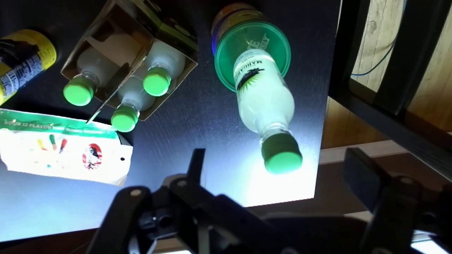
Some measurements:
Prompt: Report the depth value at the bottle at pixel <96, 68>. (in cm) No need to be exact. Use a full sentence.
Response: The range from the camera to the bottle at pixel <96, 68> is 29 cm.

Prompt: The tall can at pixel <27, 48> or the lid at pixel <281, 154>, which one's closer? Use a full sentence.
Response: Checking the lid at pixel <281, 154> against the tall can at pixel <27, 48>, the one with less depth is the lid.

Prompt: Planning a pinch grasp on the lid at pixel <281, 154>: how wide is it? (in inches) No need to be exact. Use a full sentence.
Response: The span of the lid at pixel <281, 154> from edge to edge is 1 in.

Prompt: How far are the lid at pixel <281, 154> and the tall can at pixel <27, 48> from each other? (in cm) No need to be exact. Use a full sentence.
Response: Taking depth into account, the lid at pixel <281, 154> and the tall can at pixel <27, 48> are 35 cm apart.

